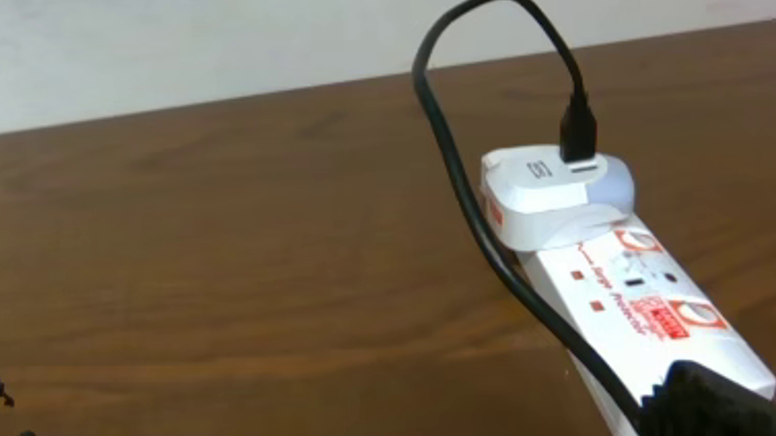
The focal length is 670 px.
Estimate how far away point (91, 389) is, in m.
0.330
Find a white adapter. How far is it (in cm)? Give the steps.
Pixel: (554, 202)
Endpoints: (486, 204), (633, 183)
Apparent size = sqrt((633 - 486)^2 + (204 - 183)^2) = 148 px
Real size: about 7.3 cm
Depth = focal length * real size / apparent size = 670 * 7.3 / 148 = 33.0 cm
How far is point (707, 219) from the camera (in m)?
0.378
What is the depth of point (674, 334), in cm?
27.4
